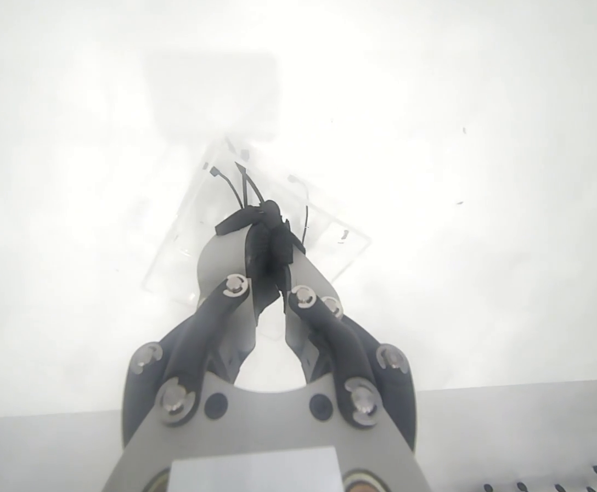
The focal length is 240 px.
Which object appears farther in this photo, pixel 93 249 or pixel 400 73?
pixel 93 249

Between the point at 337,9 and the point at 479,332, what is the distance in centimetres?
28.1

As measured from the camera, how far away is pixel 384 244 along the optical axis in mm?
186

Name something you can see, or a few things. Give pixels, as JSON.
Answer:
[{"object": "thin black plastic zip tie", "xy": [255, 190]}]

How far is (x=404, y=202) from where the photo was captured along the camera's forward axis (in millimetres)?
169

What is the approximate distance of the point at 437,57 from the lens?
12.7 cm

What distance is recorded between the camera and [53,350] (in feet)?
0.668

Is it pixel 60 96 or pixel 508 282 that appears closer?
pixel 60 96

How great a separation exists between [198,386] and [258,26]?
147 mm

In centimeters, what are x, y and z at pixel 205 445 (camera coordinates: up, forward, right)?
(-4.1, 5.2, -2.0)

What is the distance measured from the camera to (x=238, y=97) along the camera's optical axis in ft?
0.402

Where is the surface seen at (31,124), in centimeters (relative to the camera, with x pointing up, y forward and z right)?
(6.6, 11.3, -14.5)

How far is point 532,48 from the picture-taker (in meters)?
0.131

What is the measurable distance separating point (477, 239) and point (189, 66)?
21.7 centimetres

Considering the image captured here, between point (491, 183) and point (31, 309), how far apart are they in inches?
13.82

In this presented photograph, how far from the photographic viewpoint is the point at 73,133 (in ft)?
0.389

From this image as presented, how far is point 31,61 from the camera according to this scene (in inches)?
3.94

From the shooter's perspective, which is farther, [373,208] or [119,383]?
[119,383]
